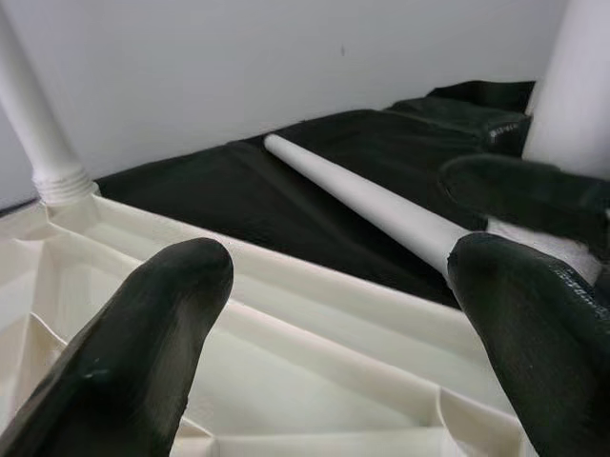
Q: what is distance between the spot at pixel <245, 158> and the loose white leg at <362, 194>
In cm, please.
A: About 21.8 cm apart.
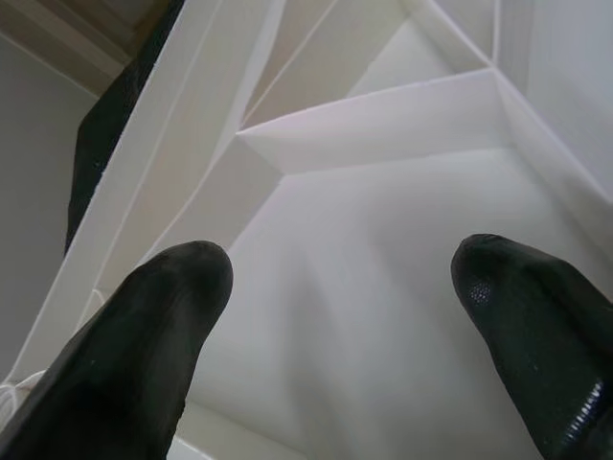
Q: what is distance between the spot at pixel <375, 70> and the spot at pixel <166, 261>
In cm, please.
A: About 14.3 cm apart.
